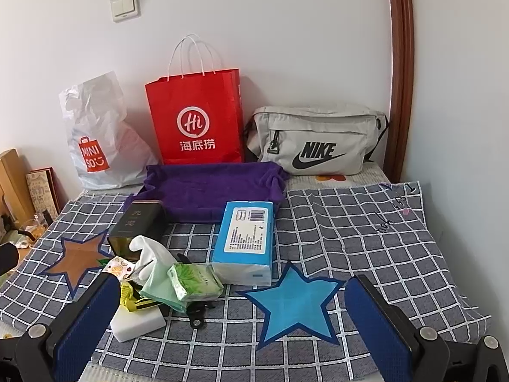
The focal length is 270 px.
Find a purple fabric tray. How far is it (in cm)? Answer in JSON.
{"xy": [193, 192], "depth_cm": 65.2}
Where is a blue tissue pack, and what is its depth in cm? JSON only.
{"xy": [243, 252], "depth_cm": 39.9}
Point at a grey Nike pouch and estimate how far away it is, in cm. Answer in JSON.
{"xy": [304, 140], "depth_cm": 63.9}
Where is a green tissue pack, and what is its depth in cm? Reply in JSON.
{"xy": [195, 281], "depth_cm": 36.3}
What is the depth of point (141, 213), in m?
0.498
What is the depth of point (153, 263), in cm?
36.6
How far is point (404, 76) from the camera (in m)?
0.600
